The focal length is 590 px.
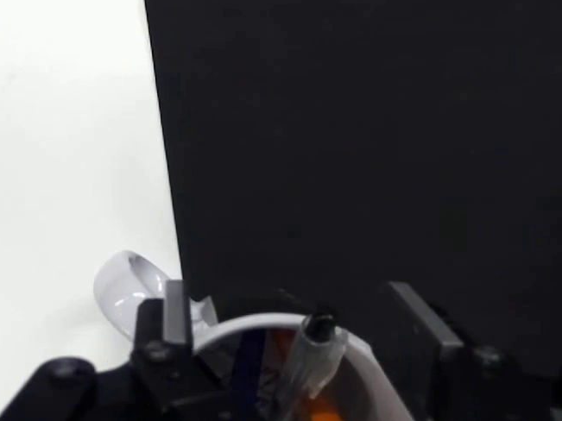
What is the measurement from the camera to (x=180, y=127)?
275 mm

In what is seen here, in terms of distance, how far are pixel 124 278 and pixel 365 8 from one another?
0.173 metres

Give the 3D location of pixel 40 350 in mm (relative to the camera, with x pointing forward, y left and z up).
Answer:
(264, 114, -67)

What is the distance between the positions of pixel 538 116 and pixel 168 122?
0.167 metres

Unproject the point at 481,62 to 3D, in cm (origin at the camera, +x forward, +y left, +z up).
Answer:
(29.4, -8.8, 6.6)

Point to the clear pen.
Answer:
(311, 362)

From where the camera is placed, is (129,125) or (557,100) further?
(557,100)

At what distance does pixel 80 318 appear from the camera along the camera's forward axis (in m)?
0.267

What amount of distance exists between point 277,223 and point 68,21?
136 mm

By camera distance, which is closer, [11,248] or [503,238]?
[11,248]

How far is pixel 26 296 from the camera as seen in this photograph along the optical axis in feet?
0.865

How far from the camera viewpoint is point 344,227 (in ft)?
0.930

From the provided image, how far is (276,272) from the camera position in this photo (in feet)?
0.914

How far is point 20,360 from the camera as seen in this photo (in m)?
0.263

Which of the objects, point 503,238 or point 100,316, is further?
point 503,238

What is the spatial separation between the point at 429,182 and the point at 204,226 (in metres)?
0.105

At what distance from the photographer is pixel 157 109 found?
10.82 inches

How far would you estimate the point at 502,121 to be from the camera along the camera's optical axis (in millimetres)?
294
